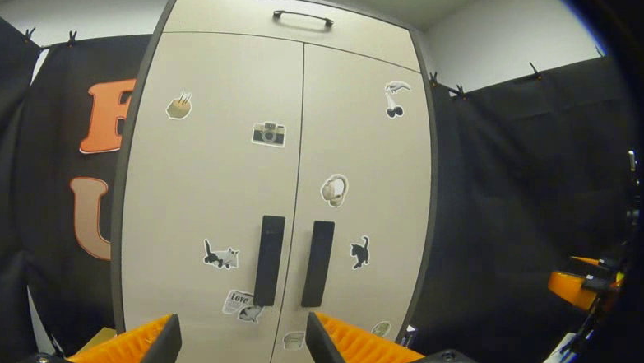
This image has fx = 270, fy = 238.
Okay, point (164, 265) versus point (340, 312): which one's closer to the camera? Return JSON.
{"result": "point (164, 265)"}
From the camera's point of view, is point (88, 235) more than 10 inches away? Return JSON.
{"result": true}
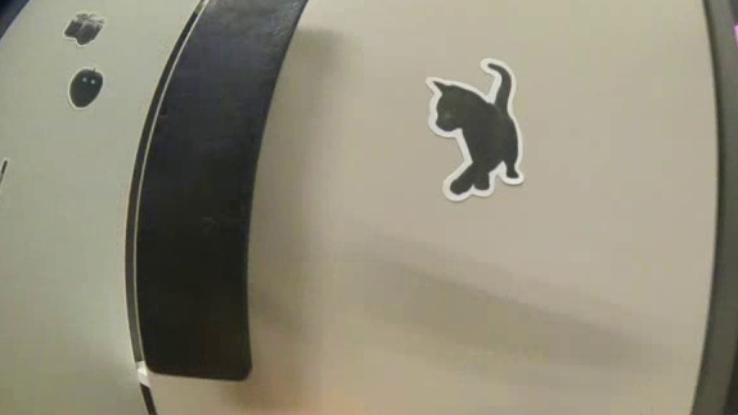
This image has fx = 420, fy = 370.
From the camera's point of view, is point (485, 35) more than 10 inches away? Return JSON.
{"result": false}
